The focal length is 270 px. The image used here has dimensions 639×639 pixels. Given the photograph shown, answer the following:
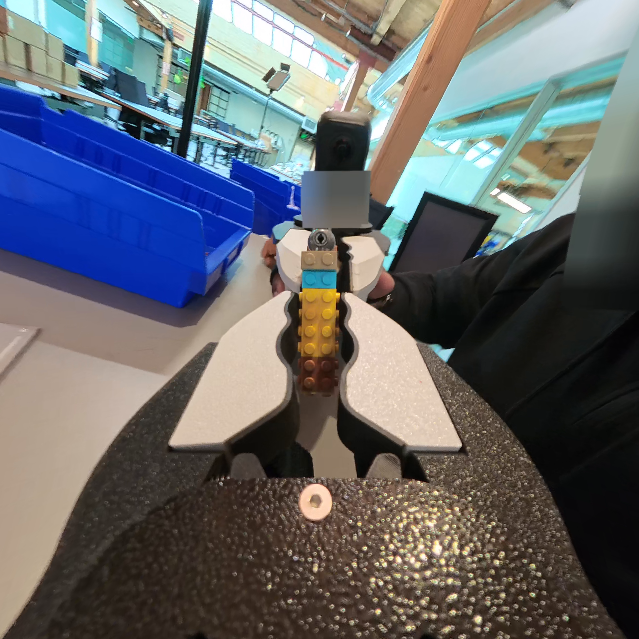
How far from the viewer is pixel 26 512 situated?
0.378ft

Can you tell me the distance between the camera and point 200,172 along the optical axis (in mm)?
377

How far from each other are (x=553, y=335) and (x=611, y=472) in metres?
0.118

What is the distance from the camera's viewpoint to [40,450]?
0.134 metres

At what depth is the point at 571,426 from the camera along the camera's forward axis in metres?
0.214

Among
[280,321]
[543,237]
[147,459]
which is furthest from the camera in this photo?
[543,237]

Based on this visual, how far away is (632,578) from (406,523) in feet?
0.790

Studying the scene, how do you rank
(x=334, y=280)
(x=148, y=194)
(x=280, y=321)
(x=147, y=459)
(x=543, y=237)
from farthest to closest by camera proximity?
(x=543, y=237) > (x=148, y=194) > (x=334, y=280) > (x=280, y=321) > (x=147, y=459)

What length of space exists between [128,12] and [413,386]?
7866mm

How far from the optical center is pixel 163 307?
26.1 cm

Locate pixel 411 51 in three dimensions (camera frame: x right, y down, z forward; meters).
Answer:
(1.157, -3.360, 3.360)

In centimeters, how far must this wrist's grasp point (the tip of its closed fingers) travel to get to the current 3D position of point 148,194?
16.6

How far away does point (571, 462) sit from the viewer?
0.675 ft

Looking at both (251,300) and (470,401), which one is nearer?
(470,401)

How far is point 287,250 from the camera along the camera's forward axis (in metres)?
0.175

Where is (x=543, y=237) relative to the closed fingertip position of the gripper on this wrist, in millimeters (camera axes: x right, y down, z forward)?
(272, -87, 181)

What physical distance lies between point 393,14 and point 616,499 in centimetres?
562.7

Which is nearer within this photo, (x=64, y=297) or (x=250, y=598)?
(x=250, y=598)

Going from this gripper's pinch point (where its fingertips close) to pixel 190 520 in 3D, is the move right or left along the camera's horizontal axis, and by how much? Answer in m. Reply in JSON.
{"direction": "left", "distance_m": 0.021}

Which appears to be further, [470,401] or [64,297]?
[64,297]

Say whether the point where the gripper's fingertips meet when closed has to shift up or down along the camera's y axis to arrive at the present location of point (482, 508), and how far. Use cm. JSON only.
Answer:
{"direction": "down", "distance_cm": 4.8}

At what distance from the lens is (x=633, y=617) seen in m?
0.156

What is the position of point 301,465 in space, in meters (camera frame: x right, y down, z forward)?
(-0.013, 0.100, 0.183)

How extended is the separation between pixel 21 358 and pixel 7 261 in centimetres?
12.3

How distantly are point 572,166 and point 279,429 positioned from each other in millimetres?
5371

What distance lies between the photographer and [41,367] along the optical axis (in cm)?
16.7

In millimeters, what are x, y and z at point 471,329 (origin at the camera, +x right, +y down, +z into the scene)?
(194, 13, 342)
